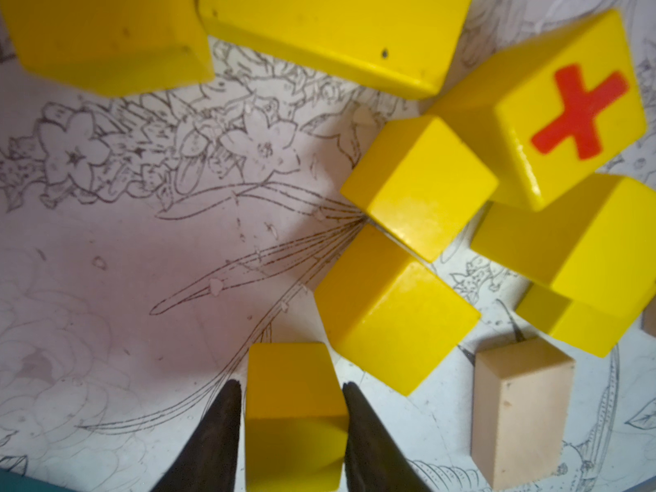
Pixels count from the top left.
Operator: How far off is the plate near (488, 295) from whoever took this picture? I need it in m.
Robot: Not in view
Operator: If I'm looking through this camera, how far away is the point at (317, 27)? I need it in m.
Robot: Around 0.06 m
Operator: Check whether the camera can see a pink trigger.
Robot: No
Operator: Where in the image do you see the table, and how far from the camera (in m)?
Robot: (62, 276), 0.08 m
